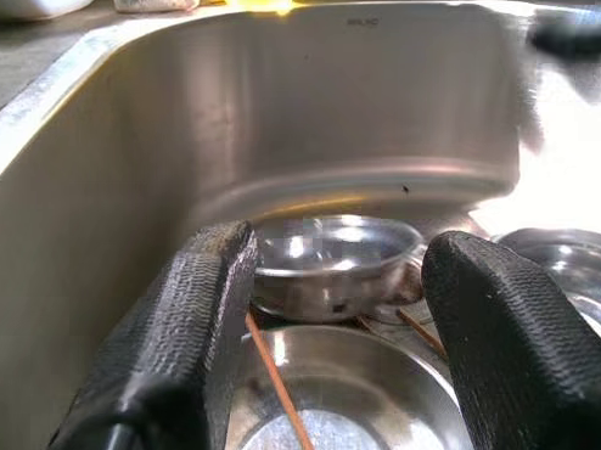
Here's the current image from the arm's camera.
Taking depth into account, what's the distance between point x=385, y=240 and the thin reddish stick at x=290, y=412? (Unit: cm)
roughly 16.4 centimetres
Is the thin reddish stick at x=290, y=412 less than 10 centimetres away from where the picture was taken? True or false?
False
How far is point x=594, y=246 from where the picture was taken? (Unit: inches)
Close to 16.5 inches.
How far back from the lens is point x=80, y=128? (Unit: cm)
I'd say 27.8 centimetres.
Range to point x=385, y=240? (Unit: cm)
Looks like 41.6 centimetres.
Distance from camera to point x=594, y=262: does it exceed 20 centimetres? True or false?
True
